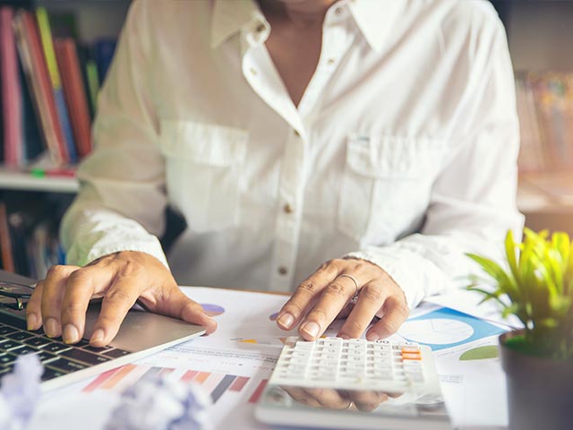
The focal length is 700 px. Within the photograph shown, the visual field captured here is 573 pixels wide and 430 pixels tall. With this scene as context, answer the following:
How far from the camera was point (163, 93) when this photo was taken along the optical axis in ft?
3.69

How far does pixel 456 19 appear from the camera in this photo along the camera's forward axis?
1.09 meters

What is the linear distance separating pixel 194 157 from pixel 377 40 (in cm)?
34

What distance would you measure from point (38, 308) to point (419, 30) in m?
0.70

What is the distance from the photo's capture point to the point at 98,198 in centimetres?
112

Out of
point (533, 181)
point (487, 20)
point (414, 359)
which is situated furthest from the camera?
point (533, 181)

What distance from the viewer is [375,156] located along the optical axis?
42.4 inches

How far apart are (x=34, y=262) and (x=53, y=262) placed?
0.15 feet

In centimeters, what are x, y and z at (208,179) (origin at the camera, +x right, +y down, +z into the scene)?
(-13, -6, 113)

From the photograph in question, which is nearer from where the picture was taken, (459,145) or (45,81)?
(459,145)

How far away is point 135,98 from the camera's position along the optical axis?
3.74 ft

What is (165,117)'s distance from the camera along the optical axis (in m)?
1.14

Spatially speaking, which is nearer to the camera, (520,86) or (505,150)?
(505,150)

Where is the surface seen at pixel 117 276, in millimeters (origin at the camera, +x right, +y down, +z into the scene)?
(-188, 68, 778)

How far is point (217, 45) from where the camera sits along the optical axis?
1094mm

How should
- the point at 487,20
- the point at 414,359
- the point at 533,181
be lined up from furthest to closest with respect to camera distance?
1. the point at 533,181
2. the point at 487,20
3. the point at 414,359

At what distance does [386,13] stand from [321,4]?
10cm

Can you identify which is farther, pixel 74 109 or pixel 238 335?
pixel 74 109

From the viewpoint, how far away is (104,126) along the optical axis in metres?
1.16

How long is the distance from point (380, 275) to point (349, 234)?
0.29 metres

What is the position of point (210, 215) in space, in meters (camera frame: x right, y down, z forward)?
(-0.12, 0.00, 1.14)

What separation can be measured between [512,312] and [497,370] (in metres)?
0.19

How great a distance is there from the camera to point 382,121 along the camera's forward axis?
3.56 ft
